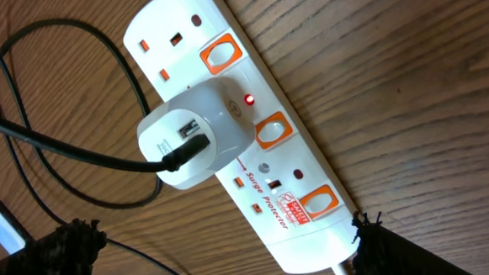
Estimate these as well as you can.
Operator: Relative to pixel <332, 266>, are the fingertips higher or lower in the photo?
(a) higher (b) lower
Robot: (a) higher
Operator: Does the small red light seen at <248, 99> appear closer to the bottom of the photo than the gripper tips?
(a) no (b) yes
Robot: (a) no
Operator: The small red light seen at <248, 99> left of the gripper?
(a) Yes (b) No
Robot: (b) No
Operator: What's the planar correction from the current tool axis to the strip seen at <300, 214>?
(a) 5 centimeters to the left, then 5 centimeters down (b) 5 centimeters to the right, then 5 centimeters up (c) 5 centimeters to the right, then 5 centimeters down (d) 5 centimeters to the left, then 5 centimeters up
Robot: (c) 5 centimeters to the right, then 5 centimeters down
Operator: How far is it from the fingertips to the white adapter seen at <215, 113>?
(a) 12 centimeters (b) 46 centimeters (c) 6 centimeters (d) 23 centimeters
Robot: (c) 6 centimeters
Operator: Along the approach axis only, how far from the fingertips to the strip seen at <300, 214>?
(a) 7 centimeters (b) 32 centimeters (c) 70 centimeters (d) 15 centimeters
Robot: (a) 7 centimeters
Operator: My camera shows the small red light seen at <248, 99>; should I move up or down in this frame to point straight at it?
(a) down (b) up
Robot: (b) up
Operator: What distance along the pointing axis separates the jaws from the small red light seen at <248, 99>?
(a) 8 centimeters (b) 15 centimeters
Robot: (a) 8 centimeters
